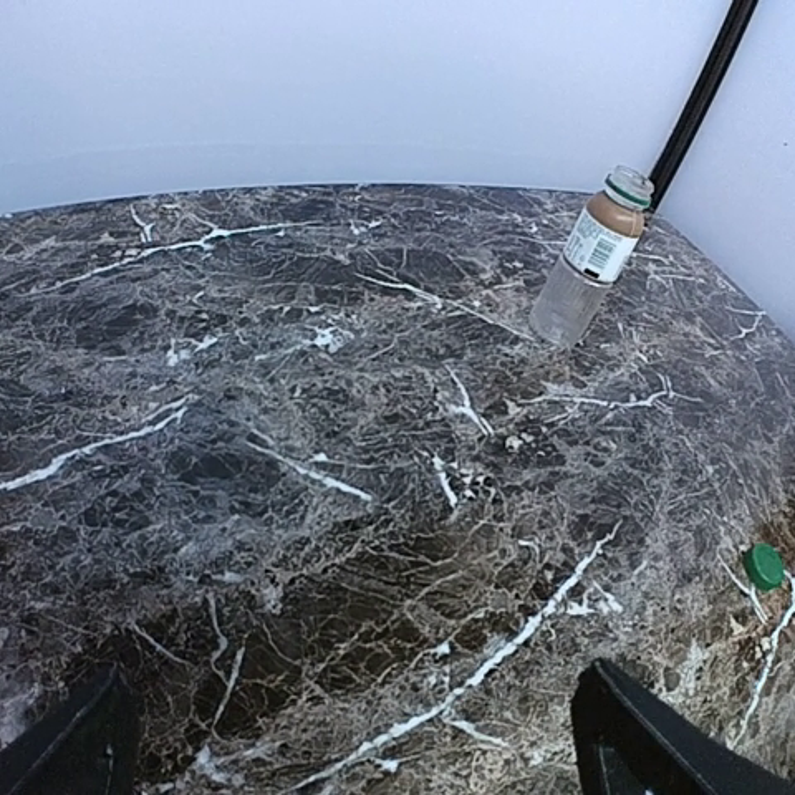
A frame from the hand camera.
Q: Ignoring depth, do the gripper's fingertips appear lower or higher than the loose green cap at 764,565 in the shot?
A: Lower.
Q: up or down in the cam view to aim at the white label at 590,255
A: Up.
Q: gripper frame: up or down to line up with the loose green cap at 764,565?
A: Down.
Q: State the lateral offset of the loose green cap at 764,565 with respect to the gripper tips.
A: Right 328 mm.
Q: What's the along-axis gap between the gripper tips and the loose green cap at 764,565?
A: About 207 mm.
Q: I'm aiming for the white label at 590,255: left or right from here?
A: Right.
